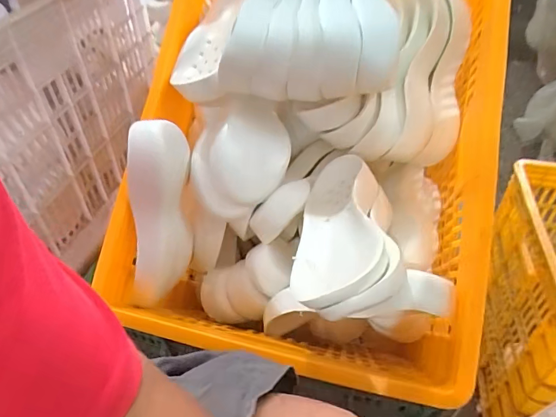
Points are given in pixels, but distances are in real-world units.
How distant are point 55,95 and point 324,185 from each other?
46.1 centimetres

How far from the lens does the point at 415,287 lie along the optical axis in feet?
1.589

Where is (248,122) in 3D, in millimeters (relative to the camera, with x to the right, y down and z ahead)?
(-47, -135, 657)

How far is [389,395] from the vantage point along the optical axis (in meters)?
0.456

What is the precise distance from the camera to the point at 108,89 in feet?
2.707

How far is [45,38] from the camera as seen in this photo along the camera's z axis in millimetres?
655

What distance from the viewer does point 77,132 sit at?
749 millimetres

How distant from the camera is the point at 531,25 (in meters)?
2.225

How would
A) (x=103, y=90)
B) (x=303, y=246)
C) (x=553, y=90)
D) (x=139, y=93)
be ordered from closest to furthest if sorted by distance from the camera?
1. (x=303, y=246)
2. (x=103, y=90)
3. (x=139, y=93)
4. (x=553, y=90)

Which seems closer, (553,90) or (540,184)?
(540,184)

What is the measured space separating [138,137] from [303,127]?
0.813 feet

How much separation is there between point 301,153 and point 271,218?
15.8 centimetres

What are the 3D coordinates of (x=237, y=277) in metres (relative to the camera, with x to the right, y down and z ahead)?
(-0.063, 0.105, 0.636)

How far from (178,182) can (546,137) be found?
1.730 m

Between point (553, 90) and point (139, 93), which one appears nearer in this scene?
point (139, 93)

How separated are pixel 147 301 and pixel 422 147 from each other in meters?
0.479

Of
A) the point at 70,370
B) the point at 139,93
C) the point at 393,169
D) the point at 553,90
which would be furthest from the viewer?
the point at 553,90

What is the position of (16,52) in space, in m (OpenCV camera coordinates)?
(-0.369, -0.220, 0.577)

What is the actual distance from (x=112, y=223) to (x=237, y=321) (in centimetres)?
24.2

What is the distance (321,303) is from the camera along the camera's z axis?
421 mm

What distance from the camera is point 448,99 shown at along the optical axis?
66.5 centimetres

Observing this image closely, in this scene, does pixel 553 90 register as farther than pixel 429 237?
Yes

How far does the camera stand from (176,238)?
59.7cm
